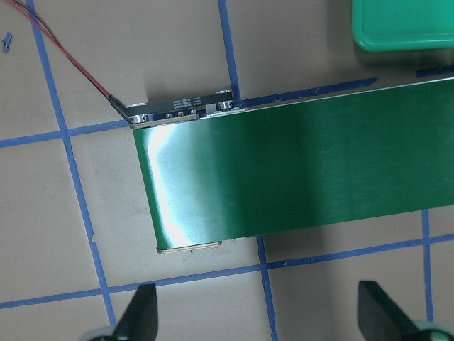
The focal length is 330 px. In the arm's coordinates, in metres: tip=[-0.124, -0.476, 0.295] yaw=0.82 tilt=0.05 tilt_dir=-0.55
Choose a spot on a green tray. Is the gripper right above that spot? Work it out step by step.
Green tray: pixel (385, 25)
Going straight down, the gripper lands at: (238, 189)
Offset right in the image ≈ 0.194 m
Offset up in the image ≈ 0.196 m
Image right, in the arm's axes = (cos(yaw), sin(yaw)) = (cos(0.82), sin(0.82)) = (0.682, 0.731)
Image up, in the arm's axes = (-sin(yaw), cos(yaw)) = (-0.731, 0.682)
Move = offset right × image right + offset up × image up = 0.194 × (0.682, 0.731) + 0.196 × (-0.731, 0.682) = (-0.011, 0.275) m
Goal = tip + move = (-0.124, -0.476) + (-0.011, 0.275) = (-0.135, -0.201) m
Length of the move = √((-0.011)² + 0.275²) = 0.275 m
Lined up (within 0.02 m)? 0.275 ≥ 0.02, so no
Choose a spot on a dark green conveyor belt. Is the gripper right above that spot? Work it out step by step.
Dark green conveyor belt: pixel (369, 154)
Going straight down, the gripper lands at: (238, 189)
Offset right in the image ≈ 0.153 m
Offset up in the image ≈ 0.037 m
Image right, in the arm's axes = (cos(yaw), sin(yaw)) = (cos(0.82), sin(0.82)) = (0.682, 0.731)
Image up, in the arm's axes = (-sin(yaw), cos(yaw)) = (-0.731, 0.682)
Move = offset right × image right + offset up × image up = 0.153 × (0.682, 0.731) + 0.037 × (-0.731, 0.682) = (0.077, 0.137) m
Goal = tip + move = (-0.124, -0.476) + (0.077, 0.137) = (-0.047, -0.339) m
Length of the move = √(0.077² + 0.137²) = 0.157 m
Lined up (within 0.02 m)? 0.157 ≥ 0.02, so no
